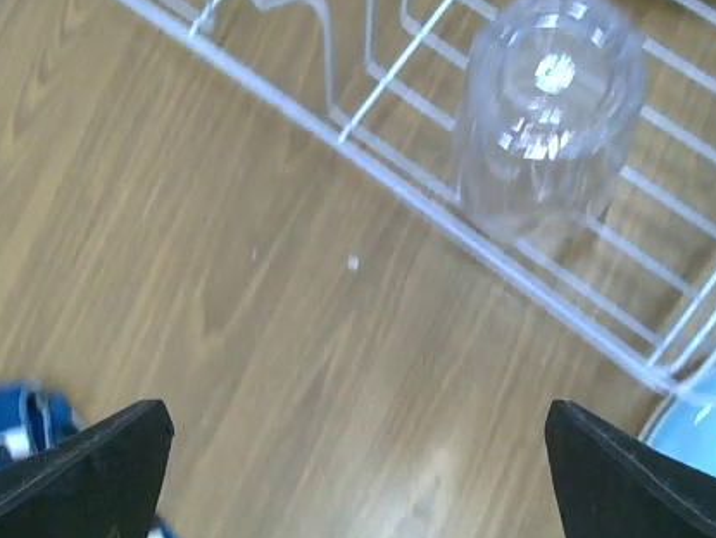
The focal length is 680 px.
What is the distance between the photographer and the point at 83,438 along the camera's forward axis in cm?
11.7

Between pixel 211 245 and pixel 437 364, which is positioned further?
pixel 211 245

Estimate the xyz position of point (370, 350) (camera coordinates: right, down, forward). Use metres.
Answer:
(0.007, 0.045, 0.363)

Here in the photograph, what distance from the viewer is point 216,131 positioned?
1.332 feet

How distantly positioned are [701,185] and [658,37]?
0.277 feet

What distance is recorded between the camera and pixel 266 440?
0.365 m

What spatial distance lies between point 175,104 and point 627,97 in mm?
267

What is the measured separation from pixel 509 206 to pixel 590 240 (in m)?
0.076

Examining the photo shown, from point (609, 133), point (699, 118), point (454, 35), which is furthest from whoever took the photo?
point (454, 35)

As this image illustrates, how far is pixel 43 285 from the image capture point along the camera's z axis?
1.343ft

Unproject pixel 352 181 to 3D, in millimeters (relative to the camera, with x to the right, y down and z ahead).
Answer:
(-3, -48, 384)

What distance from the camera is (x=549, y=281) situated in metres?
0.352

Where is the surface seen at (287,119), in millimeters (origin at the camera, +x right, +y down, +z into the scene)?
(-40, -85, 399)

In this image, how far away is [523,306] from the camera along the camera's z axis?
0.352 meters

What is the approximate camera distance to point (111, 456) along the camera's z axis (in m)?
0.119

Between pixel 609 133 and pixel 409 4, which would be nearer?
pixel 609 133

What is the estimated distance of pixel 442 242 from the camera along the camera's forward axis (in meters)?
0.367

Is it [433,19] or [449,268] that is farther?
[433,19]

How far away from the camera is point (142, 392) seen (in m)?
0.384

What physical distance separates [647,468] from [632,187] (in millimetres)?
283

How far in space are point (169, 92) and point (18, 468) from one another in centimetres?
34.8

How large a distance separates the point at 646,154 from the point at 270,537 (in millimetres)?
285

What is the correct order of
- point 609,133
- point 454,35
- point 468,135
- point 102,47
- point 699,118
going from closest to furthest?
point 609,133
point 468,135
point 699,118
point 454,35
point 102,47
